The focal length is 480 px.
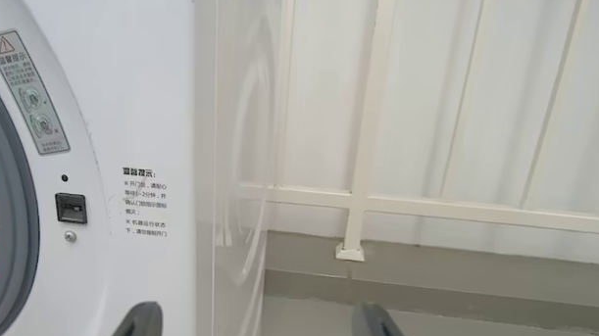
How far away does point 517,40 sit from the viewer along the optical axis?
1.274 metres

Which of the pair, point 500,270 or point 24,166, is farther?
point 500,270

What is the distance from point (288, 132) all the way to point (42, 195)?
99.5 centimetres

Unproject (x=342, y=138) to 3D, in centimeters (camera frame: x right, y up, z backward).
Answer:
(10.5, 7.1, -132.2)

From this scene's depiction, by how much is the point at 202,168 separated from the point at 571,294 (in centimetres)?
115.7

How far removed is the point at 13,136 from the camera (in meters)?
0.334

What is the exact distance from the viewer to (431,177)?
1.348 metres

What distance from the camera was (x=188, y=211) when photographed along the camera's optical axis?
1.037 ft

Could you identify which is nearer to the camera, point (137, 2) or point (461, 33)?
point (137, 2)

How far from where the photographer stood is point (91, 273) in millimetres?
348

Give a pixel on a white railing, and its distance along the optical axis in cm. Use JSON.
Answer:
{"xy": [498, 216], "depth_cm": 127.0}

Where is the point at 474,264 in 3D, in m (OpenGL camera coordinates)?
(0.464, -0.259, -1.328)

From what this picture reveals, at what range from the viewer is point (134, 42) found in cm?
29.6

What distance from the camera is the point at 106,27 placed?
29.5 cm

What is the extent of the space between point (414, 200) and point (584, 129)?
17.11 inches

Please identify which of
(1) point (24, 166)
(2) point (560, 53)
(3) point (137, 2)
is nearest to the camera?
(3) point (137, 2)

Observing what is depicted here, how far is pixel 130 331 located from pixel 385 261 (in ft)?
4.099

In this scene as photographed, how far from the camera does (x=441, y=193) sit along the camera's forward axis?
131.6 centimetres
